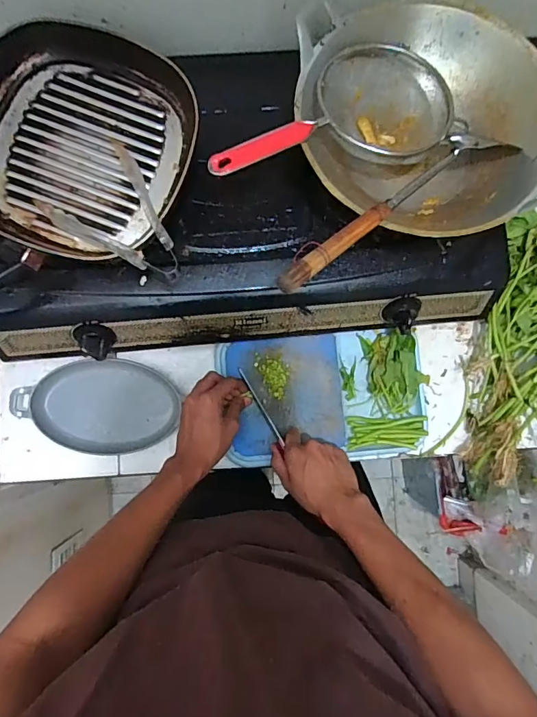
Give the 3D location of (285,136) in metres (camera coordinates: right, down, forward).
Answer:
(0.019, -0.241, 0.490)

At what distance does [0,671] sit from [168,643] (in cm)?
12.9

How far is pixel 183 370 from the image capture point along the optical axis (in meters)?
0.692

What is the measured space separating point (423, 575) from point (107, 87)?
0.660m

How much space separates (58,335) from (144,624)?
414 mm

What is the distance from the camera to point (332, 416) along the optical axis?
66.9 centimetres

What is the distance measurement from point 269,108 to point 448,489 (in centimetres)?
98.7

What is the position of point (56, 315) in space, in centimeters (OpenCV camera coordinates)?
(-27.4, -5.5, 58.2)

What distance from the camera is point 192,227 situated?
1.909ft

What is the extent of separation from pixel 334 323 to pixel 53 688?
0.497 meters

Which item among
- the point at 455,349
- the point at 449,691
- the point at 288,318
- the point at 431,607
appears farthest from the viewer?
the point at 455,349

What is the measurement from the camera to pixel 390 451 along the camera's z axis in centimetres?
68.4

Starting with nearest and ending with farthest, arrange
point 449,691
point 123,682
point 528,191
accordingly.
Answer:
point 123,682 → point 449,691 → point 528,191

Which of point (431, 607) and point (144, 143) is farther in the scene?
point (144, 143)

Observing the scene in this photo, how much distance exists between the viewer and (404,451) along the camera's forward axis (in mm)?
684

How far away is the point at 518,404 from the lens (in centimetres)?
66.2

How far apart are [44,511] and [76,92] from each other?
76.2 cm

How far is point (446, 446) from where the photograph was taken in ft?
2.295

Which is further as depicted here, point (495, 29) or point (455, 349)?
point (455, 349)

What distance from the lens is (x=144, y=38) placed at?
1.994 ft

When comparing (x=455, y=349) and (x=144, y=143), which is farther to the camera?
(x=455, y=349)

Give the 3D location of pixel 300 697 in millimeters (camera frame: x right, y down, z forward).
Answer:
(20, 215, 286)

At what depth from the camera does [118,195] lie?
0.551 meters
